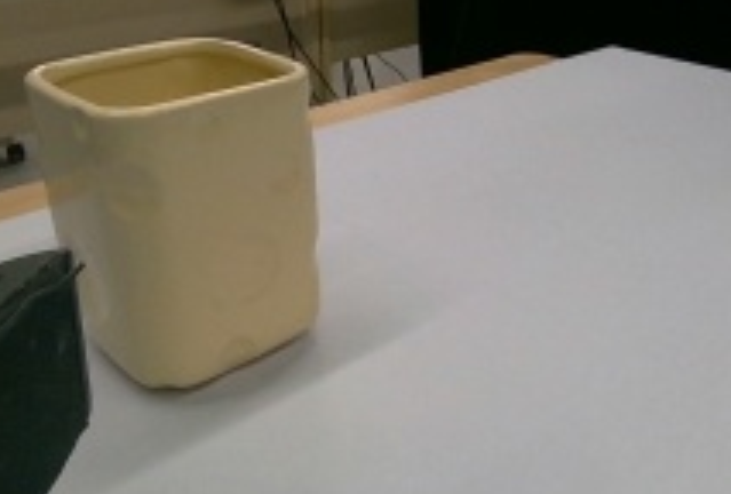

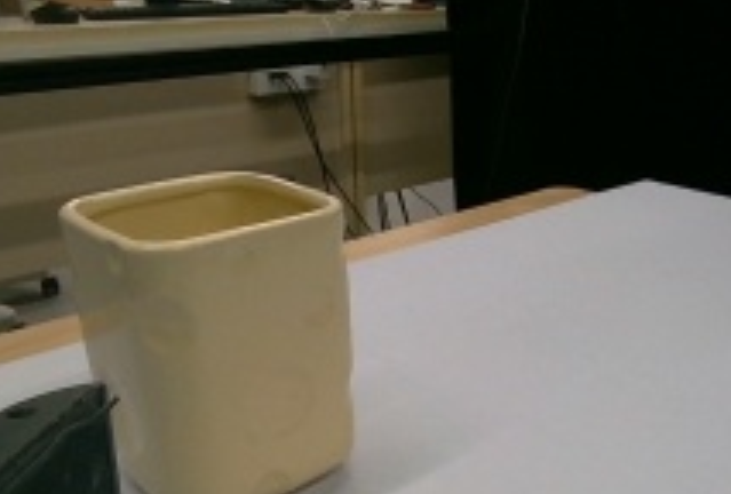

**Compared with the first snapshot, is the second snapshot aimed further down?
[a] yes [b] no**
b

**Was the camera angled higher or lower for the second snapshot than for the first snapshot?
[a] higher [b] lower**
a

